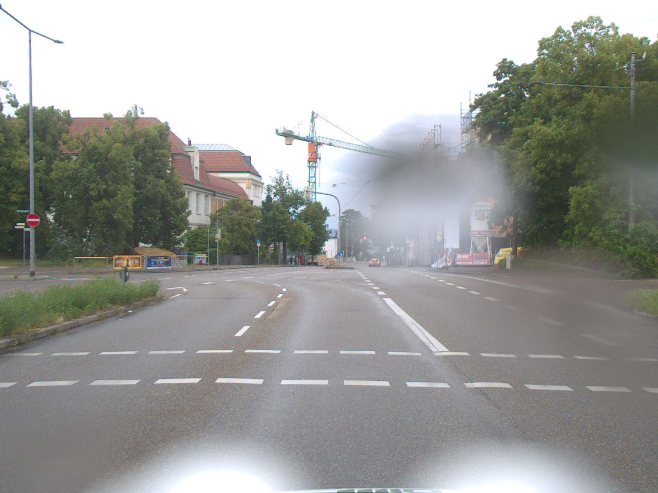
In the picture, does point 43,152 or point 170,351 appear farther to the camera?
point 43,152

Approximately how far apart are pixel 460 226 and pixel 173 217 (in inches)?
1312

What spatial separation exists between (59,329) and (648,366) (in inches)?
386

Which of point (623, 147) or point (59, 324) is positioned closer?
point (59, 324)

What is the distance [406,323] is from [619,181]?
2556 centimetres

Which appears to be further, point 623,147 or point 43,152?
point 43,152

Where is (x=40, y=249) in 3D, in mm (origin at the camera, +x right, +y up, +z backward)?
(-25589, -309, -60045)

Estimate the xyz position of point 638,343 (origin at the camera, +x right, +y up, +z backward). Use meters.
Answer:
(5.35, -1.59, -11.28)

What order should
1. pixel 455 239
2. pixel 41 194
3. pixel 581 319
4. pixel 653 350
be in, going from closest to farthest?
1. pixel 653 350
2. pixel 581 319
3. pixel 41 194
4. pixel 455 239

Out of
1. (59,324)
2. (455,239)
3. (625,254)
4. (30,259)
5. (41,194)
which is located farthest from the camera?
(455,239)

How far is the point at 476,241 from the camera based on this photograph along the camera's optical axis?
70858mm

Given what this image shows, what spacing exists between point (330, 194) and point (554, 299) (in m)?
34.8

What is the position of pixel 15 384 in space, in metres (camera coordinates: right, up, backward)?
(-3.50, -1.47, -7.58)

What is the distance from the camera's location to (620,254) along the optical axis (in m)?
32.9

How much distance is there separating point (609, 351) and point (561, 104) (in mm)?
31608

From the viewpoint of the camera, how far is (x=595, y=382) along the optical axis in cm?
770

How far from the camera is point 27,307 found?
12.2 meters

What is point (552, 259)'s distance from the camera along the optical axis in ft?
136

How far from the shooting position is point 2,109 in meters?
52.0

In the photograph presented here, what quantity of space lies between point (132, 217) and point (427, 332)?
151 ft

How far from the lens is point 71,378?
310 inches

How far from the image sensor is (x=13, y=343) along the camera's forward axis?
34.3 ft

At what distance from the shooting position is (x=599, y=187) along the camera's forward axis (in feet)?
115
